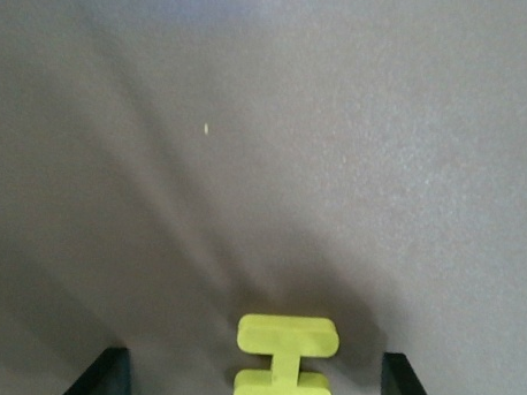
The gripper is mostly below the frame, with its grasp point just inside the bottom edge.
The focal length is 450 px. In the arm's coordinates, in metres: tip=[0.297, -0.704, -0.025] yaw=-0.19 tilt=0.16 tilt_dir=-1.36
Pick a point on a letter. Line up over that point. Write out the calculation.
Letter: at (284, 362)
Going straight down, the gripper lands at: (257, 376)
Offset right in the image ≈ 0.009 m
Offset up in the image ≈ 0.020 m
Image right, in the arm's axes = (cos(yaw), sin(yaw)) = (cos(-0.19), sin(-0.19)) = (0.982, -0.189)
Image up, in the arm's axes = (-sin(yaw), cos(yaw)) = (0.189, 0.982)
Move = offset right × image right + offset up × image up = 0.009 × (0.982, -0.189) + 0.020 × (0.189, 0.982) = (0.013, 0.018) m
Goal = tip + move = (0.297, -0.704) + (0.013, 0.018) = (0.310, -0.686) m
Distance to move = √(0.013² + 0.018²) = 0.022 m
Already lined up (within 0.02 m)? 0.022 ≥ 0.02, so no
